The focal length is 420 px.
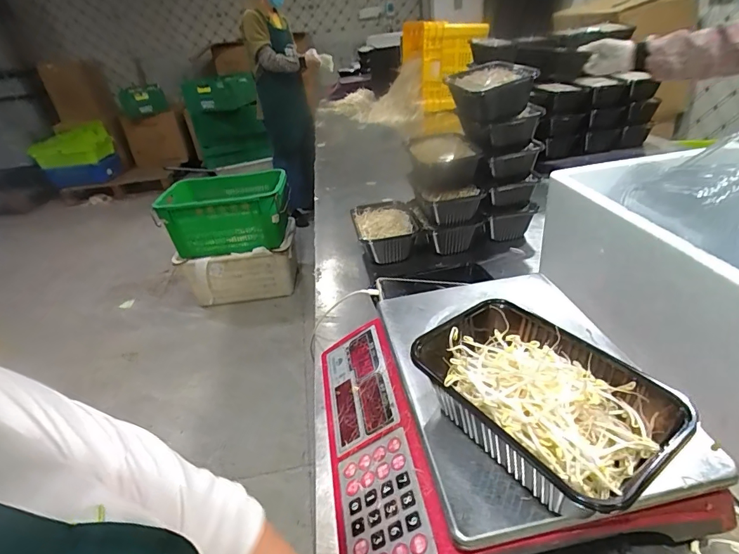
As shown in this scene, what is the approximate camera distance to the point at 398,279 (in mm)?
674

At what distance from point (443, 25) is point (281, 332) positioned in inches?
64.34

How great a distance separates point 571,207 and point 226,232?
1.87m

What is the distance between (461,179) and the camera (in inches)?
33.48

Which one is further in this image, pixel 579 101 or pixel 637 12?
pixel 637 12

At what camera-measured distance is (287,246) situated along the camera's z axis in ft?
7.26

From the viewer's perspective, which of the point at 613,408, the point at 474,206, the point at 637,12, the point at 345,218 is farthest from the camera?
the point at 637,12

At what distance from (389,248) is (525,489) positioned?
60.3cm

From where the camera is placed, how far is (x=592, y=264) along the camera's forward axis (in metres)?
0.57

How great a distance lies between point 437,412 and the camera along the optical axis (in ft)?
1.24

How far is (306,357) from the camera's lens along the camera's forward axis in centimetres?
182.6

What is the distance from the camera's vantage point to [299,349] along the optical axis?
6.291 ft

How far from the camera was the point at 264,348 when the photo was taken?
1978 mm

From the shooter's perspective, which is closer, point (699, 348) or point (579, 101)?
point (699, 348)

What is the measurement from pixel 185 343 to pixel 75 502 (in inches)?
89.90

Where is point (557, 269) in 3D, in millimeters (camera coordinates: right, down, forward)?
(292, -11, 658)

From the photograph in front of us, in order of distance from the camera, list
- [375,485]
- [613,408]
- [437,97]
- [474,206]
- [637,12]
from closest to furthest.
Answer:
[613,408] → [375,485] → [474,206] → [637,12] → [437,97]

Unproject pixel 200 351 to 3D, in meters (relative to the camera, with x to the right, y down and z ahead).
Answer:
(-0.879, 0.387, 2.198)

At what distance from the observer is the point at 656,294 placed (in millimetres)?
466

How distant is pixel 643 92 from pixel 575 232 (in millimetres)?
849

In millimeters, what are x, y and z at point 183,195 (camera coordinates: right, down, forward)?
(-963, -422, 2188)

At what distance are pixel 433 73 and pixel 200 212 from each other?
1388 mm

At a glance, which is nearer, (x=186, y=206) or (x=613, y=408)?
(x=613, y=408)
